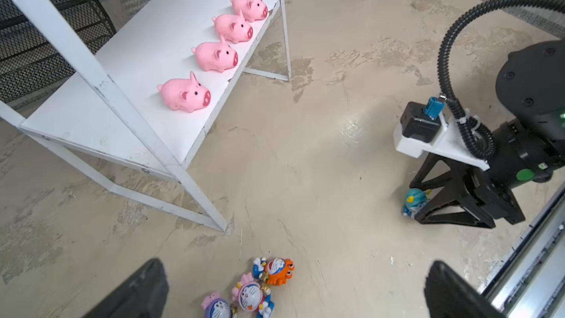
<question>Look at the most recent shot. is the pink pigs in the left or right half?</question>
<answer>Left</answer>
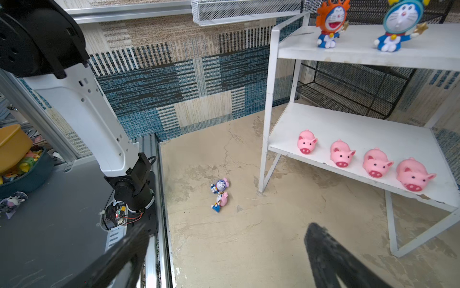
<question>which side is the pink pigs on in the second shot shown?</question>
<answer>Right</answer>
